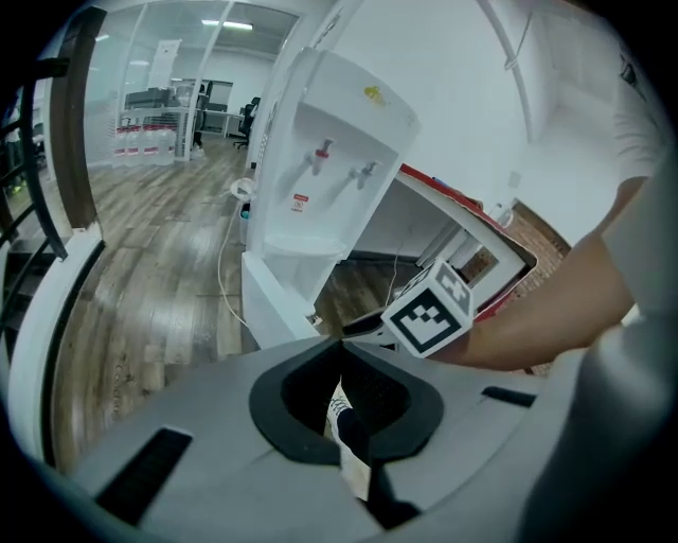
Q: How far from the camera would you say the red-trimmed white counter @ (471,219) is?
A: From where the picture was taken, the red-trimmed white counter @ (471,219) is about 0.395 m away.
Q: If I'm looking through this camera, how far away is the spot at (242,152)?
A: The camera sees the spot at (242,152) at a depth of 2.520 m.
Q: Report the depth value at the spot at (443,286).
A: The spot at (443,286) is at a depth of 0.135 m.
